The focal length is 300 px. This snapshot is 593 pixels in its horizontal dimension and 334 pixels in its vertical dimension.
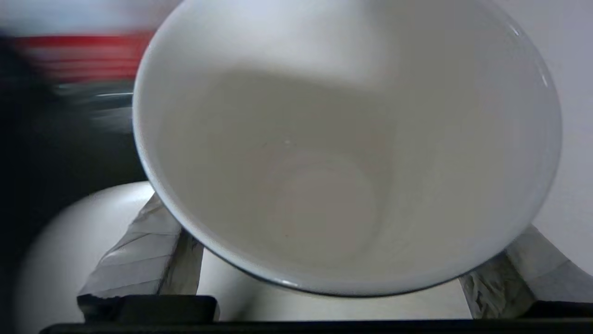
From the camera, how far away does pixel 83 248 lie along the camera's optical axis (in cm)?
17.5

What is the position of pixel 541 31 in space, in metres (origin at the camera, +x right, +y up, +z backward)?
(0.226, 0.127, -0.275)

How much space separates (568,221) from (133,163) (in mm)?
293

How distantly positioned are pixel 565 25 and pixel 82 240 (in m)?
0.430

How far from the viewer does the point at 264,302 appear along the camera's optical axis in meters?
0.171

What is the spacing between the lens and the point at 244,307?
169 millimetres

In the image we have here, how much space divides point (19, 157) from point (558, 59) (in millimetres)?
427

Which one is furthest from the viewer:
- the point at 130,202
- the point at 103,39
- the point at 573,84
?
the point at 573,84

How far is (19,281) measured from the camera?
6.68 inches

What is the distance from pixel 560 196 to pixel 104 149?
0.314m

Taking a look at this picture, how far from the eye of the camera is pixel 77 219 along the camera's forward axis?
181 mm

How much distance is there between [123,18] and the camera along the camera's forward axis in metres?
0.145

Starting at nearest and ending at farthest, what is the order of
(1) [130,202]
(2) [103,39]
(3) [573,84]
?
(2) [103,39], (1) [130,202], (3) [573,84]

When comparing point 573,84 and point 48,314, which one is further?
point 573,84

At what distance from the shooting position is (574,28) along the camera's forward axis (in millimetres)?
278

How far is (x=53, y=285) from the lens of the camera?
0.167m

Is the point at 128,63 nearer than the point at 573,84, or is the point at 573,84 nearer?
the point at 128,63

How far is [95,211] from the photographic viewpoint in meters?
0.182

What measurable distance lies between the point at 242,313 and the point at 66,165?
0.495ft

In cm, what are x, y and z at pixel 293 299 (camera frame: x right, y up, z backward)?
(-0.2, -7.5, -17.3)

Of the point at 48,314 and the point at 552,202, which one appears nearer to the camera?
the point at 48,314

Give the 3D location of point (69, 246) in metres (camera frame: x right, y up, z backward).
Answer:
(-0.134, -0.045, -0.175)
